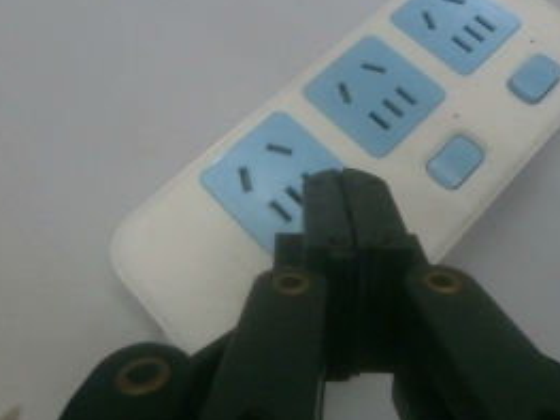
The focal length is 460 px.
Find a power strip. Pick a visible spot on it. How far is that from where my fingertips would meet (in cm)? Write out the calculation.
Where the fingertips would meet: pixel (335, 212), depth: about 11.2 cm
Power strip: pixel (433, 101), depth: about 14.5 cm
Ahead = object depth - fingertip depth = 14.5 - 11.2 = 3.3 cm
Right of the fingertips: about 3.3 cm
Down from the fingertips: about -3.2 cm
Straight-line distance = sqrt(ahead^2 + right^2 + down^2) = sqrt(3.3^2 + 3.3^2 + (-3.2)^2) = 5.7 cm
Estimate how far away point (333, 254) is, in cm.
8.0
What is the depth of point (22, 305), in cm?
14.8
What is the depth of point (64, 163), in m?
0.166
